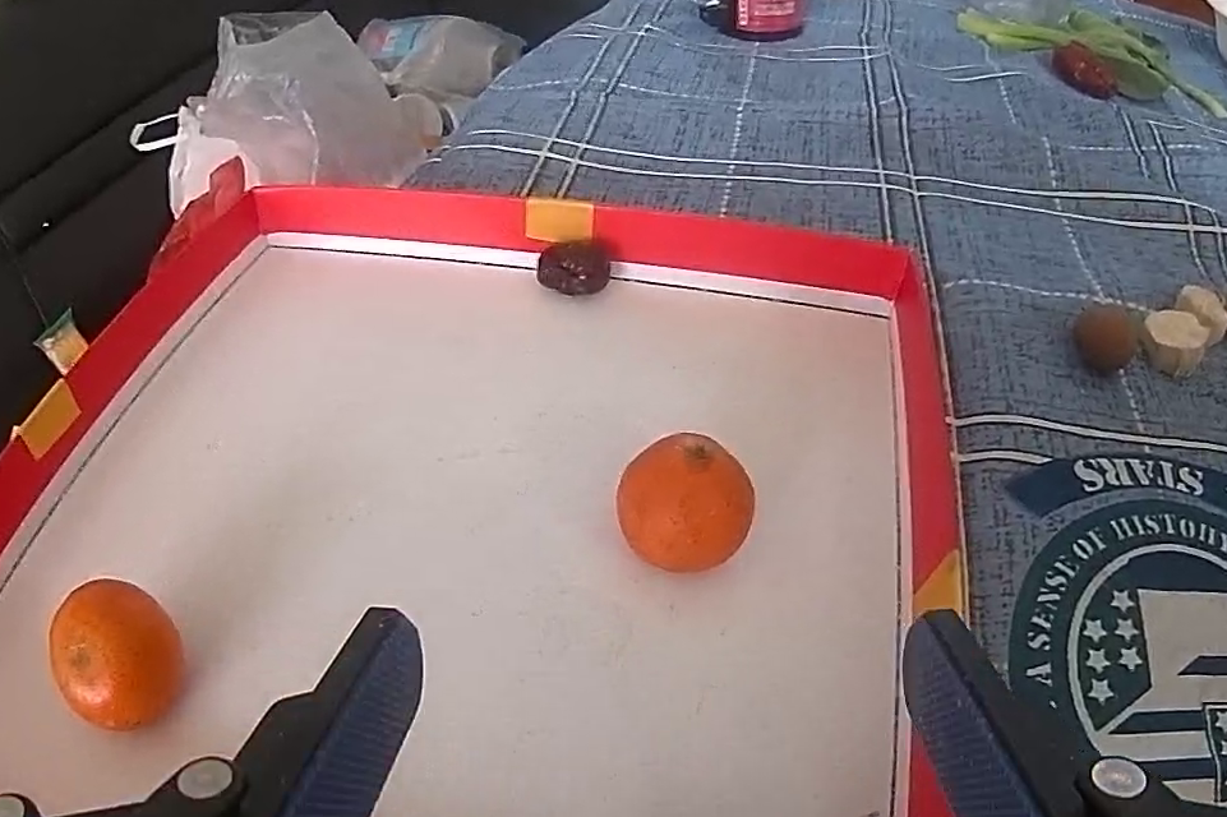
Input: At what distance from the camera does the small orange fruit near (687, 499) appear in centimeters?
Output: Maybe 17.7 centimetres.
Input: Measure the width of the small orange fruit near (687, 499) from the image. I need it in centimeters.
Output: Approximately 3.2 centimetres.
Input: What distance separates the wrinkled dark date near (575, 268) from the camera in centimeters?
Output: It's about 26.8 centimetres away.
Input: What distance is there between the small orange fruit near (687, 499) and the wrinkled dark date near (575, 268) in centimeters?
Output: The distance is about 11.9 centimetres.
